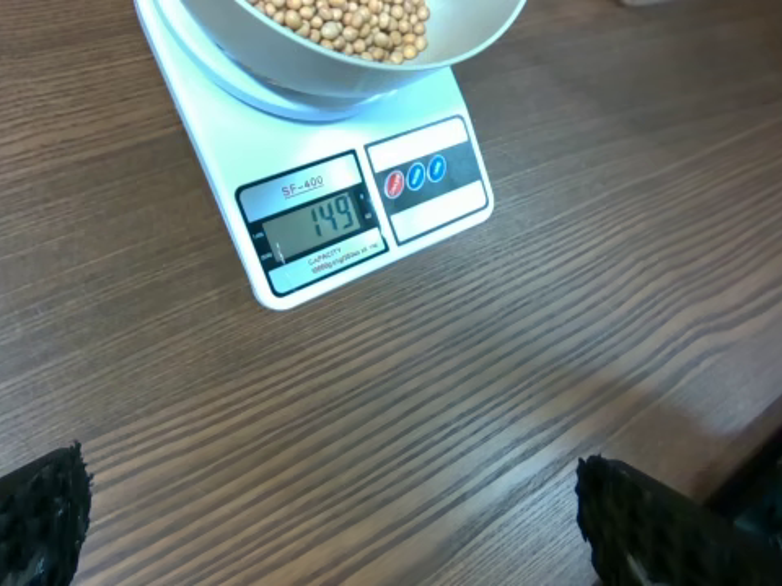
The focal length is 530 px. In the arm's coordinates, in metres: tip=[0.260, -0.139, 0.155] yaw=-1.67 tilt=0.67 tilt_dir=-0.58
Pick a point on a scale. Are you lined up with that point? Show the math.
Scale: pixel (351, 181)
Spot straight below the gripper: (219, 406)
Error right in the picture ~ 0.057 m
Error up in the picture ~ 0.113 m
Picture right, in the arm's axes = (cos(yaw), sin(yaw)) = (cos(-1.67), sin(-1.67)) = (-0.099, -0.995)
Picture up, in the arm's axes = (-sin(yaw), cos(yaw)) = (0.995, -0.099)
Move = error right * picture right + error up * picture up = 0.057 * (-0.099, -0.995) + 0.113 * (0.995, -0.099) = (0.107, -0.068) m
New position = tip + move = (0.260, -0.139) + (0.107, -0.068) = (0.367, -0.207) m
Length of the move = sqrt(0.107**2 + (-0.068)**2) = 0.127 m
Lined up (within 0.02 m)? 0.127 >= 0.02, so no
